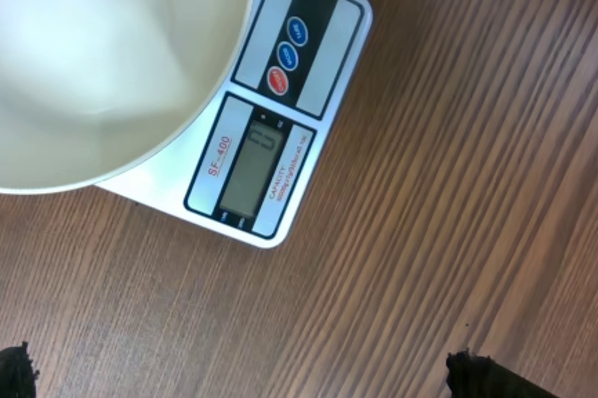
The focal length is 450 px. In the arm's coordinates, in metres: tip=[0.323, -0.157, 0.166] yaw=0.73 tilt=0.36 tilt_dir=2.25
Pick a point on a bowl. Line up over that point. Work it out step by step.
Bowl: at (17, 61)
Where the gripper would land: (245, 244)
Error right in the image ≈ -0.119 m
Error up in the image ≈ 0.100 m
Image right, in the arm's axes = (cos(yaw), sin(yaw)) = (cos(0.73), sin(0.73)) = (0.745, 0.667)
Image up, in the arm's axes = (-sin(yaw), cos(yaw)) = (-0.667, 0.745)
Move = error right × image right + error up × image up = -0.119 × (0.745, 0.667) + 0.100 × (-0.667, 0.745) = (-0.155, -0.005) m
Target = tip + move = (0.323, -0.157) + (-0.155, -0.005) = (0.168, -0.162) m
Length of the move = √((-0.155)² + (-0.005)²) = 0.155 m
Lined up before the move (within 0.02 m)? 0.155 ≥ 0.02, so no
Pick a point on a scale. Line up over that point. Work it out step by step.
Scale: at (272, 145)
Where the gripper would land: (245, 244)
Error right in the image ≈ 0.015 m
Error up in the image ≈ 0.059 m
Image right, in the arm's axes = (cos(yaw), sin(yaw)) = (cos(0.73), sin(0.73)) = (0.745, 0.667)
Image up, in the arm's axes = (-sin(yaw), cos(yaw)) = (-0.667, 0.745)
Move = error right × image right + error up × image up = 0.015 × (0.745, 0.667) + 0.059 × (-0.667, 0.745) = (-0.028, 0.054) m
Target = tip + move = (0.323, -0.157) + (-0.028, 0.054) = (0.295, -0.103) m
Length of the move = √((-0.028)² + 0.054²) = 0.061 m
Lined up before the move (within 0.02 m)? 0.061 ≥ 0.02, so no
